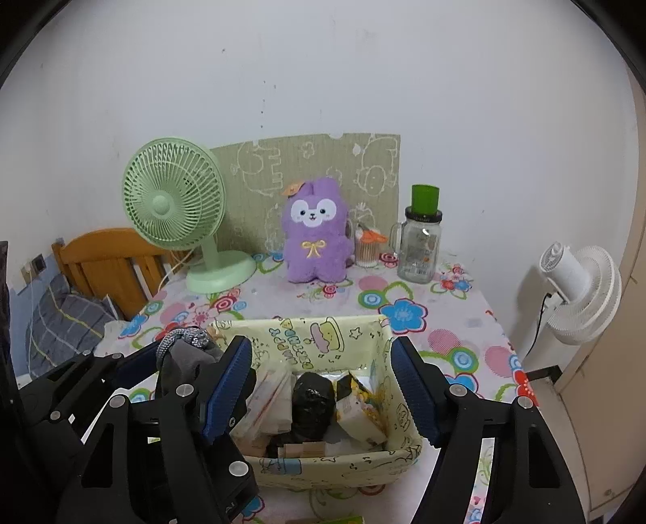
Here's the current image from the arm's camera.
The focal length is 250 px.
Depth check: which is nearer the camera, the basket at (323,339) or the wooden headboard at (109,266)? The basket
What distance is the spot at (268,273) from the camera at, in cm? 54.5 centimeters
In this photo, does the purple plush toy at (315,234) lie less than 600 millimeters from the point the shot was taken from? Yes
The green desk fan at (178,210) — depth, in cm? 35.7 centimeters
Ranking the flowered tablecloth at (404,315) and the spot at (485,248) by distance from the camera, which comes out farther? The spot at (485,248)
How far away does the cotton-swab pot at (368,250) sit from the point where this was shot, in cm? 51.8 centimeters
